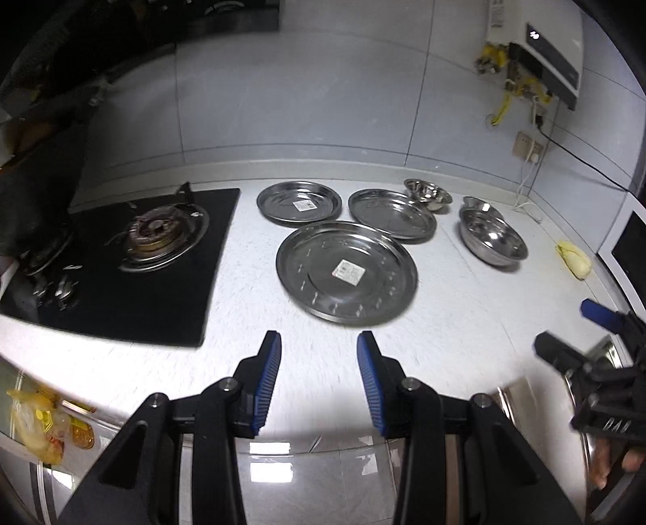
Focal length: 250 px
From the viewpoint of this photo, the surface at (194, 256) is 364 millimetres away.
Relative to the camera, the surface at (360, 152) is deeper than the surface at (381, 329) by 272 millimetres.
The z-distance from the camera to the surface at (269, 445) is 195 millimetres.
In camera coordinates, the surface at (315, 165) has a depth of 580 millimetres.
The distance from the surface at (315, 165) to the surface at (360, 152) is 121 millimetres.
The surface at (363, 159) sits 591 millimetres from the camera.
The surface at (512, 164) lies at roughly 596 millimetres from the camera.
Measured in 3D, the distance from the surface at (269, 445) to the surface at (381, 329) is 192 millimetres.
